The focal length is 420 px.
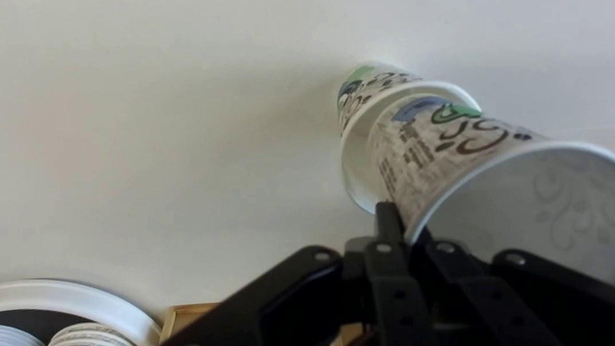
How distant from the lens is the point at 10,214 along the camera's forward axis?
36.0 centimetres

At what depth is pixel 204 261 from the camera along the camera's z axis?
39.9 centimetres

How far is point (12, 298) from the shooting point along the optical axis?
378 mm

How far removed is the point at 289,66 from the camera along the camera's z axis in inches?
12.62

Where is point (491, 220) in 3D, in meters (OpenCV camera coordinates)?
(0.089, 0.023, 0.202)

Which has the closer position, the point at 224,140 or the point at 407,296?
the point at 407,296

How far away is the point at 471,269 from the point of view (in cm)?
11.3

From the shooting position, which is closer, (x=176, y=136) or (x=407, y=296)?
(x=407, y=296)

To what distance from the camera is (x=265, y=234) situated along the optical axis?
1.282ft

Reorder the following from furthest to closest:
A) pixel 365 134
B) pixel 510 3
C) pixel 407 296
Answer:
pixel 510 3 > pixel 365 134 > pixel 407 296

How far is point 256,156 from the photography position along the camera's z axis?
353 mm

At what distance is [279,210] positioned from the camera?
0.379 meters

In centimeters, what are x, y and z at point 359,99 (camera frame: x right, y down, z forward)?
(3.1, -4.4, 25.4)

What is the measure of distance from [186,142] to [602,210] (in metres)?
0.281

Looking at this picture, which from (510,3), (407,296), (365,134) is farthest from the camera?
(510,3)

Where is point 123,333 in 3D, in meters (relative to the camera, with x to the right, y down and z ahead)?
(-0.173, 0.151, 0.396)

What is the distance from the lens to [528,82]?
0.341 metres

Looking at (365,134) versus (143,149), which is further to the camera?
(143,149)

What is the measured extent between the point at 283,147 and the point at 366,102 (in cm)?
12.6

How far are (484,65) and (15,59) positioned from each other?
1.138 ft

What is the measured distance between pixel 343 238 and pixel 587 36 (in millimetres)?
259

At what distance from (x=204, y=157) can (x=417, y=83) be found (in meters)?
0.189

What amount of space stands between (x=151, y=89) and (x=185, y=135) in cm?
4.3
